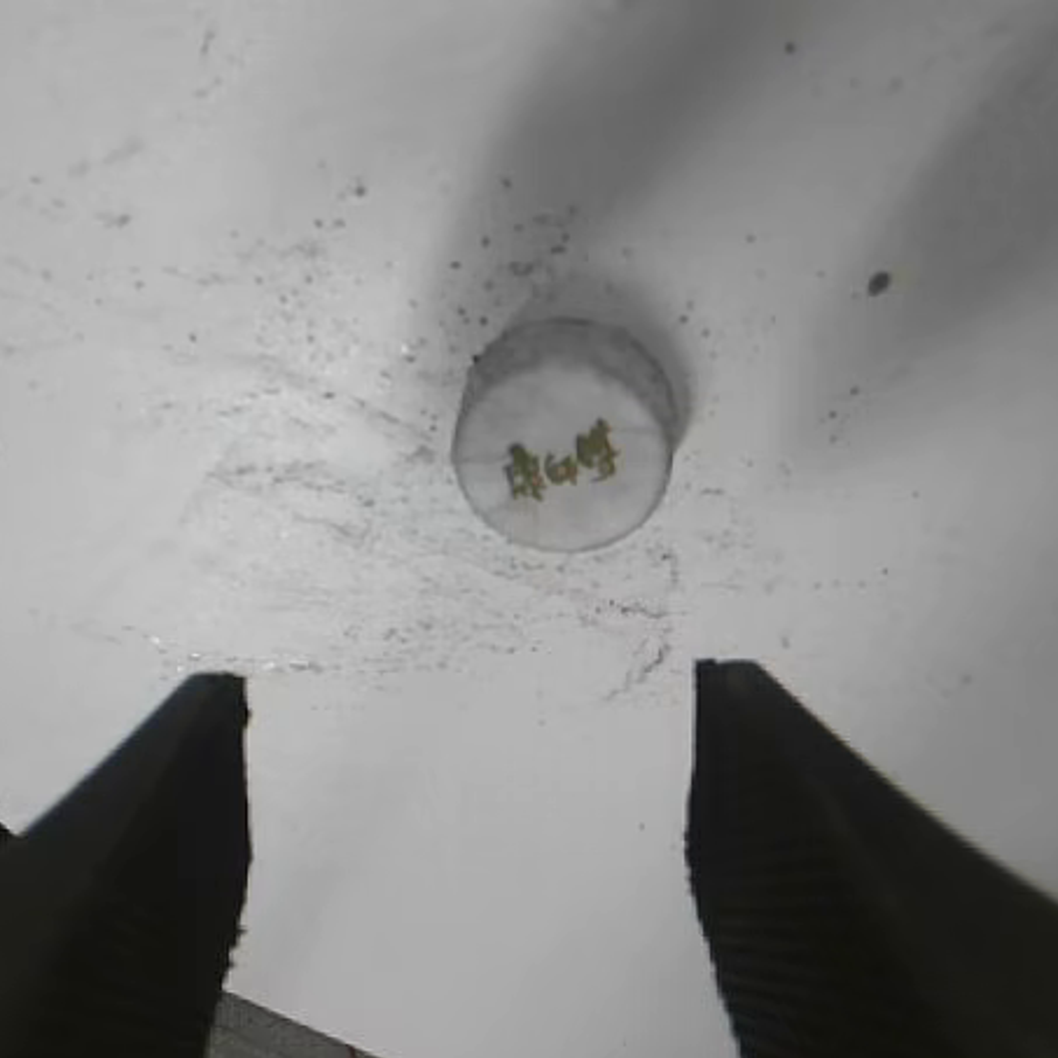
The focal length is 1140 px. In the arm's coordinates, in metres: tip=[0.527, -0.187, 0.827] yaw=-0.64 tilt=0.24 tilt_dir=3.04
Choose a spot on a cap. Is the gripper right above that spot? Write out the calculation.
Cap: pixel (561, 435)
Spot straight below the gripper: (527, 551)
Offset right in the image ≈ 0.004 m
Offset up in the image ≈ 0.018 m
Image right, in the arm's axes = (cos(yaw), sin(yaw)) = (cos(-0.64), sin(-0.64)) = (0.802, -0.597)
Image up, in the arm's axes = (-sin(yaw), cos(yaw)) = (0.597, 0.802)
Move = offset right × image right + offset up × image up = 0.004 × (0.802, -0.597) + 0.018 × (0.597, 0.802) = (0.014, 0.012) m
Target = tip + move = (0.527, -0.187) + (0.014, 0.012) = (0.541, -0.175) m
Length of the move = √(0.014² + 0.012²) = 0.018 m
Lined up (within 0.02 m)? 0.018 < 0.02, so yes
